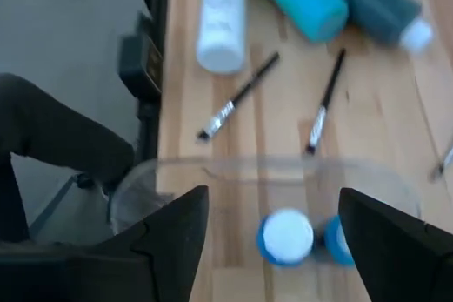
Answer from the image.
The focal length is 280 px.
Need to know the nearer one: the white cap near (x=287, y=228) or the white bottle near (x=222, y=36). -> The white cap
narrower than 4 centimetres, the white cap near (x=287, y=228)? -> Yep
